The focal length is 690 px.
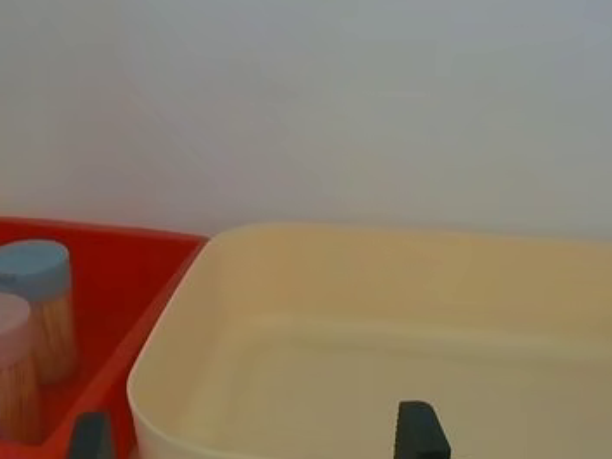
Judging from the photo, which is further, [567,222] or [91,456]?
[567,222]

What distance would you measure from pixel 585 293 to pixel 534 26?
0.477ft

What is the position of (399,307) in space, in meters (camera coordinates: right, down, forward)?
(0.055, 0.047, 0.420)

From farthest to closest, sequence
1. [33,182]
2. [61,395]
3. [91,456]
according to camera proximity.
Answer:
[33,182] → [61,395] → [91,456]

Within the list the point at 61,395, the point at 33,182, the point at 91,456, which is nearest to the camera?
the point at 91,456

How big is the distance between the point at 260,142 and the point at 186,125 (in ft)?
0.168

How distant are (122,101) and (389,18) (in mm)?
178

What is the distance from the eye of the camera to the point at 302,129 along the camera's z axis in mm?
431

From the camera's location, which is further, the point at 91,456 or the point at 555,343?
the point at 555,343

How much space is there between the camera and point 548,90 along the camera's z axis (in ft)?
1.288

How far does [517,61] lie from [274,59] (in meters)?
0.135

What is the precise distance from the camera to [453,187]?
42.4cm

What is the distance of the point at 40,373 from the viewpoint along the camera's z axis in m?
0.379

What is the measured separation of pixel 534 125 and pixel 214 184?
0.198 meters

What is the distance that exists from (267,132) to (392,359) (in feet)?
0.525

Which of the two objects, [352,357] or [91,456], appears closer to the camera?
[91,456]

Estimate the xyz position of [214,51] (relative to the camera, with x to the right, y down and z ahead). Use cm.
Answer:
(-5.7, -10.9, 42.3)

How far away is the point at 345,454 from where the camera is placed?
1.130 ft

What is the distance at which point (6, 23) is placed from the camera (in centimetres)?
44.3

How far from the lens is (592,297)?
39.2cm

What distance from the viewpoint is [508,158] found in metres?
0.411

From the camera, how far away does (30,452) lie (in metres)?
0.253

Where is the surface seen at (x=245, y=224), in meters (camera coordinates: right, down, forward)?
(-0.042, -0.003, 0.465)
